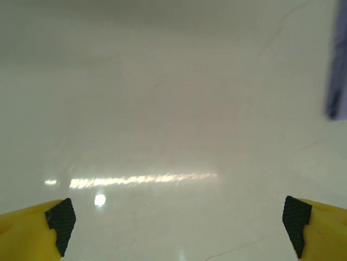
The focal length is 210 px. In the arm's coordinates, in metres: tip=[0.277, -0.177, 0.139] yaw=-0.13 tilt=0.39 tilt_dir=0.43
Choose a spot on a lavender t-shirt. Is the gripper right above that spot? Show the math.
Lavender t-shirt: pixel (338, 81)
Going straight down, the gripper lands at: (135, 138)
Offset right in the image ~ 0.250 m
Offset up in the image ~ 0.048 m
Image right, in the arm's axes = (cos(yaw), sin(yaw)) = (cos(-0.13), sin(-0.13)) = (0.992, -0.130)
Image up, in the arm's axes = (-sin(yaw), cos(yaw)) = (0.130, 0.992)
Move = offset right * image right + offset up * image up = 0.250 * (0.992, -0.130) + 0.048 * (0.130, 0.992) = (0.254, 0.015) m
New position = tip + move = (0.277, -0.177) + (0.254, 0.015) = (0.531, -0.162) m
Distance to move = sqrt(0.254**2 + 0.015**2) = 0.254 m
Lined up (within 0.02 m)? 0.254 >= 0.02, so no
